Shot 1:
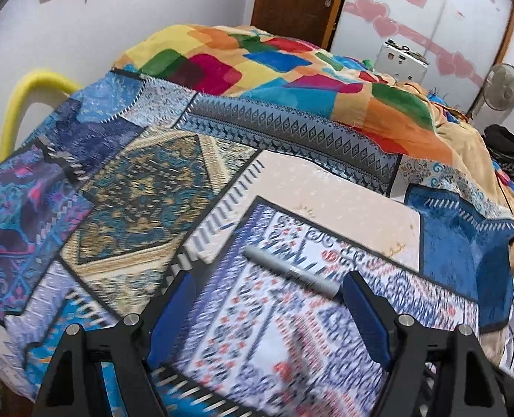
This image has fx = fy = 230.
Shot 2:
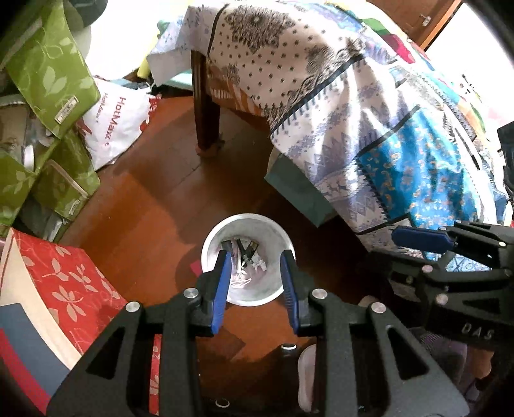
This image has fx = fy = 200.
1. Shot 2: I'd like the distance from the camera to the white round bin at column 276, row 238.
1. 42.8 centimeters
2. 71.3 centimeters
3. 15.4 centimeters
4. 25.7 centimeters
1
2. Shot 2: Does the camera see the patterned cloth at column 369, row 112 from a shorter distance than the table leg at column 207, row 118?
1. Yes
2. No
1
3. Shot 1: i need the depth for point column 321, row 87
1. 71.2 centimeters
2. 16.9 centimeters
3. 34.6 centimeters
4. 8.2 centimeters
3
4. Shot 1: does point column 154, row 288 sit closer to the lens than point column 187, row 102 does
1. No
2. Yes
2
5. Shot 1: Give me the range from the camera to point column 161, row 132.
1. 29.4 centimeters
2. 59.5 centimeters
1
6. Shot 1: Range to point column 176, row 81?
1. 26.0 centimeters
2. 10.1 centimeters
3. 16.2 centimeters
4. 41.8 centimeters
4
